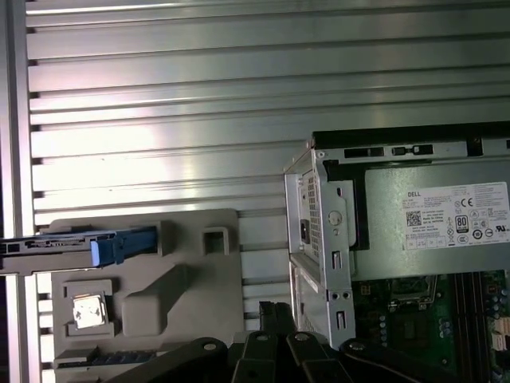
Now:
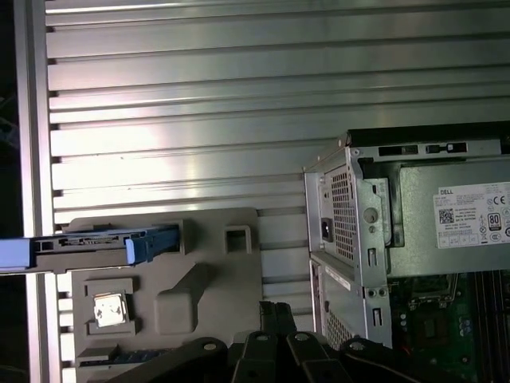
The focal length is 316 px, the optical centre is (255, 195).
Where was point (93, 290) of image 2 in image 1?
[72, 291]
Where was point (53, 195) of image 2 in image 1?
[34, 197]
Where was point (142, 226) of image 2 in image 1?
[119, 227]
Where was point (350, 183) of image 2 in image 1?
[315, 185]
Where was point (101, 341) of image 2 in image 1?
[80, 343]
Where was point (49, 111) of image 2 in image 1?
[30, 112]
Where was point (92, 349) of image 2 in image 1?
[71, 350]
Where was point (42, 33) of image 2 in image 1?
[23, 33]
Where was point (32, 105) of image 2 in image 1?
[12, 106]
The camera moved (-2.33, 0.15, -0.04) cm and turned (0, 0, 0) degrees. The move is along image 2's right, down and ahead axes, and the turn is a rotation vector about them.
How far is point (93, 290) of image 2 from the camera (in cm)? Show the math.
Match in image 1: (72, 291)
Lens distortion: small
With the camera's turn undone = (72, 291) rotated by (0, 0, 0) degrees = (72, 291)
Parallax in x = 72 - 93 = -21 px
Pixels from centre = 72 - 255 = -183 px
Depth = (focal length × move right - pixels from centre × move ahead) / parallax = (316 × (-2.33) - (-183) × (-0.04)) / (-21) = (-736.28 - 7.32) / (-21) = -743.6 / (-21) = 35.4 cm
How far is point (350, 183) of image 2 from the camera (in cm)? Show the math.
Match in image 1: (315, 185)
Lens distortion: small
With the camera's turn undone = (315, 185) rotated by (0, 0, 0) degrees = (315, 185)
Parallax in x = 315 - 350 = -35 px
Pixels from centre = 315 - 255 = 60 px
Depth = (focal length × move right - pixels from centre × move ahead) / parallax = (316 × (-2.33) - 60 × (-0.04)) / (-35) = (-736.28 - (-2.4)) / (-35) = -733.88 / (-35) = 21.0 cm
